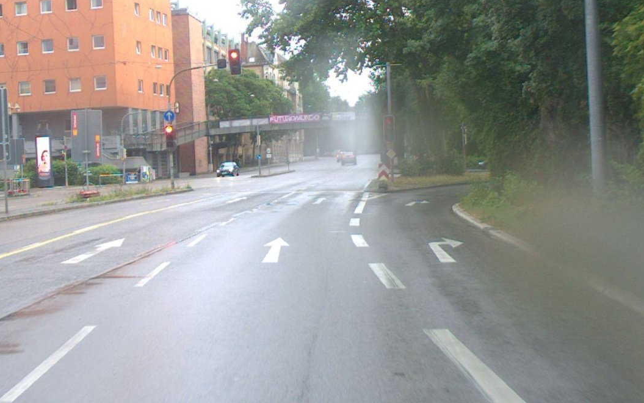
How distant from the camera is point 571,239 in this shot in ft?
53.1

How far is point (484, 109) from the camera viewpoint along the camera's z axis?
31.9 metres

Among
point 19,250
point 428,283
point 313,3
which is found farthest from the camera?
point 313,3

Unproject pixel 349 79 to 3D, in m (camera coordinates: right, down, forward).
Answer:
(1.77, -7.47, 62.97)

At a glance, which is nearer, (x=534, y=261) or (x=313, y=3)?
(x=534, y=261)

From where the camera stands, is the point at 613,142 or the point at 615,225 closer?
the point at 615,225

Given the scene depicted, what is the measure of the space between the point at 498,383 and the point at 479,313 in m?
3.25

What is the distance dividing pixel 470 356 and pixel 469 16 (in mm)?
24470

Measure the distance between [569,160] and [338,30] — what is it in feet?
91.4

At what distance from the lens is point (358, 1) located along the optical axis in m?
58.4

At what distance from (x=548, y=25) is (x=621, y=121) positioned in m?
5.39

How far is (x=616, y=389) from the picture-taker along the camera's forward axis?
690 cm

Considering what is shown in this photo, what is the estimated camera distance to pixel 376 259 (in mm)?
15930

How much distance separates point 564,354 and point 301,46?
171ft

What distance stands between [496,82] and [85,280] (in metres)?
19.8

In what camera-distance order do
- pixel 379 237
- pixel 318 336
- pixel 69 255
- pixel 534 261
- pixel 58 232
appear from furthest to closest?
pixel 58 232 > pixel 379 237 > pixel 69 255 > pixel 534 261 > pixel 318 336

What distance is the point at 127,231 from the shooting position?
2254cm

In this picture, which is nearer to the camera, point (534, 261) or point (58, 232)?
point (534, 261)

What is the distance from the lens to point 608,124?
26.6m

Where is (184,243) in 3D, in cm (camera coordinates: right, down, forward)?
(-264, 76, 1885)

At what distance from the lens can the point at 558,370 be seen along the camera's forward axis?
7504 mm

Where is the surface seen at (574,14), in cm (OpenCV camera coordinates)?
(553, -391, 2158)

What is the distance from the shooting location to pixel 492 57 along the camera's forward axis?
28.3 m
